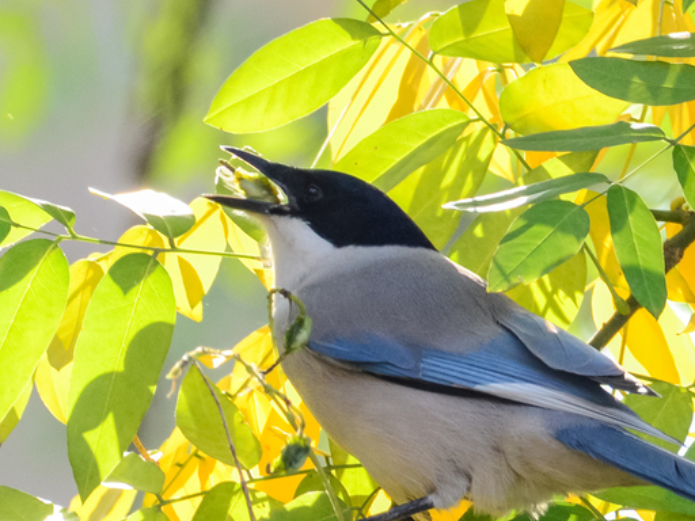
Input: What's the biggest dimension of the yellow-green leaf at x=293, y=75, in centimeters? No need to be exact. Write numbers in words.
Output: Seven centimetres
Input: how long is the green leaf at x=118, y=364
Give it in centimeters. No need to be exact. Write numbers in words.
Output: Nine centimetres
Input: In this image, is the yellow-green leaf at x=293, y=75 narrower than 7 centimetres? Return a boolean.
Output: True
